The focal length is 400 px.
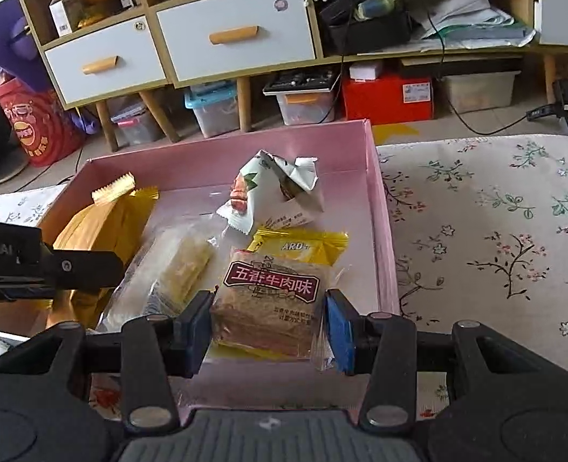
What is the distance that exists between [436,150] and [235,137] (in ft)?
0.548

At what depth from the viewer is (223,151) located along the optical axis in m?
0.313

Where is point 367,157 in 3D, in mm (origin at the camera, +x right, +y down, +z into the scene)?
(61, -53, 286)

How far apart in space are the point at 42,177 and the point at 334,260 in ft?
4.218

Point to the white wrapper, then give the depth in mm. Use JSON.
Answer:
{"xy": [277, 190], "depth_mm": 243}

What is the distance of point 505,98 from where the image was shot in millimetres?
912

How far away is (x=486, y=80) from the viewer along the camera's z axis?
0.879 m

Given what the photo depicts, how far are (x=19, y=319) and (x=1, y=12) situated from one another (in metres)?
1.207

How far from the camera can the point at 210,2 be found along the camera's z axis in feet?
2.658

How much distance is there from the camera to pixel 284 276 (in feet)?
0.446

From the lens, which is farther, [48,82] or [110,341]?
[48,82]

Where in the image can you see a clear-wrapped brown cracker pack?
(269, 304)

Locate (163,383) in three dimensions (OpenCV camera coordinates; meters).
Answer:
(-0.022, 0.028, 0.068)

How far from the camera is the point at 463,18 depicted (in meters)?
0.777

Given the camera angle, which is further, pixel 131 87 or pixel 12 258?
pixel 131 87

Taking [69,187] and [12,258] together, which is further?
[69,187]

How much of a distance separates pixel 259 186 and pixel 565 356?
7.90 inches

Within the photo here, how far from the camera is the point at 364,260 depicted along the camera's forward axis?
24.4cm

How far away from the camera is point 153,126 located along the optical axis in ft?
3.725

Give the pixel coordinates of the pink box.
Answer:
(371, 185)
